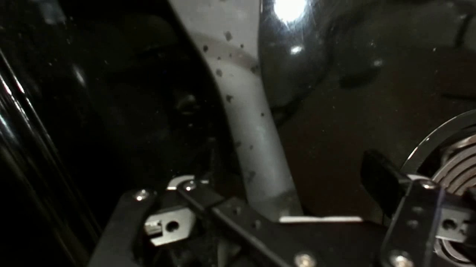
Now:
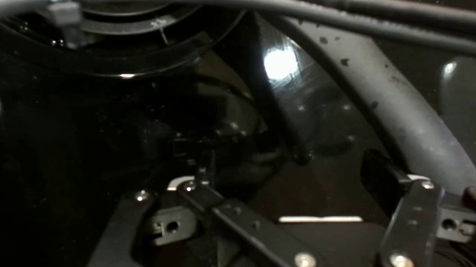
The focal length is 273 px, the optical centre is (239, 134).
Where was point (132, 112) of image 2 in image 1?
hidden
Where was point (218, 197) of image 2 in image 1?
on the gripper
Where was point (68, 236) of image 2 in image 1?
[181, 141]
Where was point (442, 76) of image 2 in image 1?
out of view
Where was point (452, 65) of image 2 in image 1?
out of view
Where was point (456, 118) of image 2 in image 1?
out of view
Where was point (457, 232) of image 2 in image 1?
on the gripper
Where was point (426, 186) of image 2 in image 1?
on the gripper
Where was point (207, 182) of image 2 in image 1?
on the gripper
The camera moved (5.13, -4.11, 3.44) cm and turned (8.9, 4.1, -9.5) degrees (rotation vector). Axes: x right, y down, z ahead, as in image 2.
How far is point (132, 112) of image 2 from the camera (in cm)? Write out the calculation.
In image 1: hidden, so can't triangulate
Depth by eye ~ 19.8 cm
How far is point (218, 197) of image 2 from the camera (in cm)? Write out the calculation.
In image 1: it moves with the camera, so can't triangulate
Depth by eye ~ 10.9 cm
